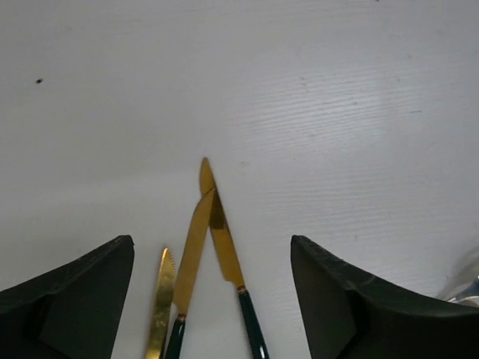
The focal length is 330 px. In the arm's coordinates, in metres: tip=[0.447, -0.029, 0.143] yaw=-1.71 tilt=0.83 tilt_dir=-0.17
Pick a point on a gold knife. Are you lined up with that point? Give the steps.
Gold knife: pixel (223, 240)
Going straight down, the gripper lands at: (211, 216)
Offset right in the image ≈ 0.009 m
Offset up in the image ≈ -0.020 m
Image right, in the arm's axes = (cos(yaw), sin(yaw)) = (cos(-1.71), sin(-1.71)) = (-0.139, -0.990)
Image up, in the arm's axes = (-sin(yaw), cos(yaw)) = (0.990, -0.139)
Move = offset right × image right + offset up × image up = 0.009 × (-0.139, -0.990) + (-0.020) × (0.990, -0.139) = (-0.021, -0.006) m
New position = tip + move = (0.447, -0.029) + (-0.021, -0.006) = (0.426, -0.035) m
Distance to move = √((-0.021)² + (-0.006)²) = 0.022 m
Lined up (within 0.02 m)? 0.022 ≥ 0.02, so no
